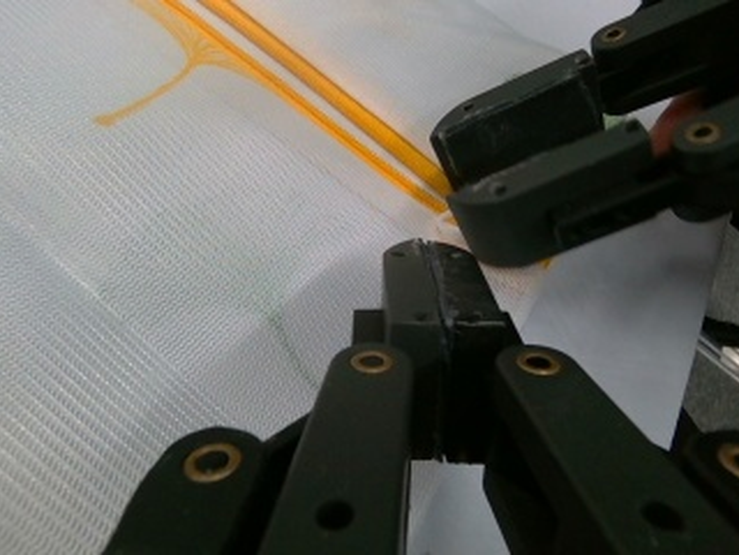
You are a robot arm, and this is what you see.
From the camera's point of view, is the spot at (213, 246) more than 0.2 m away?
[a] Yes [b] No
[b]

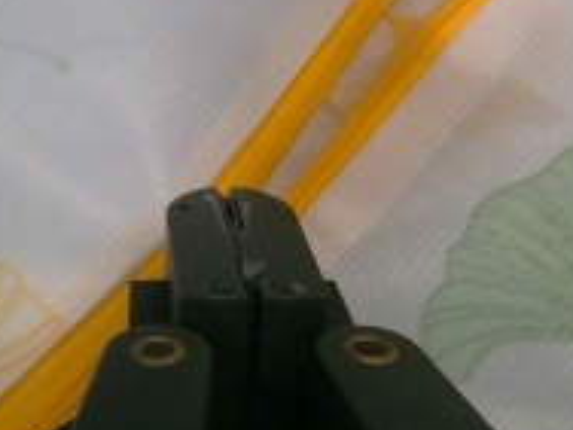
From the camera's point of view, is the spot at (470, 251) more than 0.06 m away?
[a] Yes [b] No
[a]

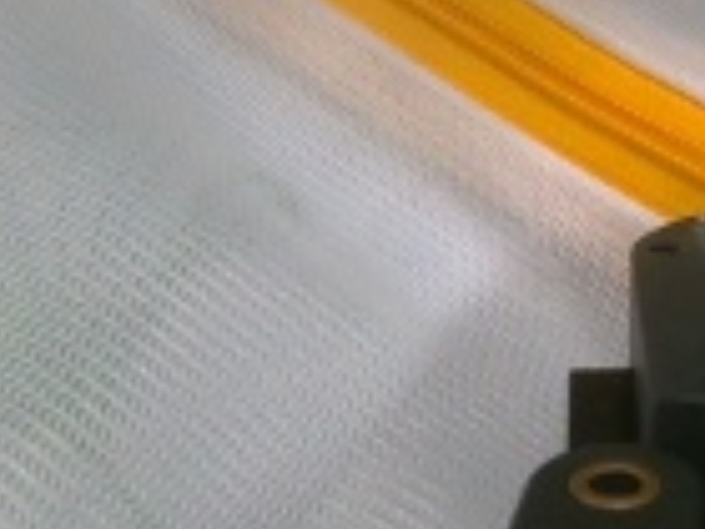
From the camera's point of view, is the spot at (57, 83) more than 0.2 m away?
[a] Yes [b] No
[b]

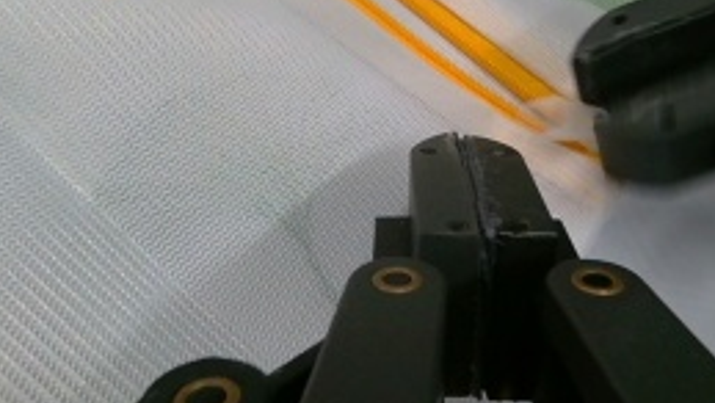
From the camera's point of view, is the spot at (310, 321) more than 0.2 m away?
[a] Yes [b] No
[b]

